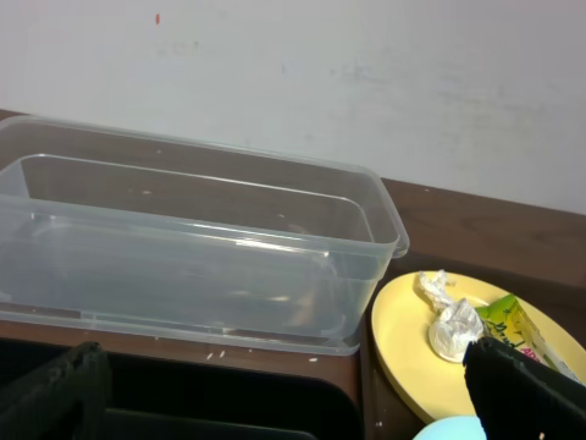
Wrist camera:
**distance camera the white wall seen at (381, 73)
a: 21.7 in
b: 32.7 in**
a

**Find the depth of the crumpled white scrap seen at (447, 320).
a: 13.1 in
b: 22.1 in**
a

**Tell me the distance between the camera and the yellow-green wrapper seen at (514, 329).
a: 13.8 in
b: 21.0 in**
a

**Please tell me whether the yellow plate seen at (404, 342) or the brown table seen at (502, 232) is farther from the camera.
a: the brown table
b: the yellow plate**
a

**How far does the black tray seen at (221, 410) lie from the point of view of this shot?
a: 6.3 in
b: 9.5 in**
b

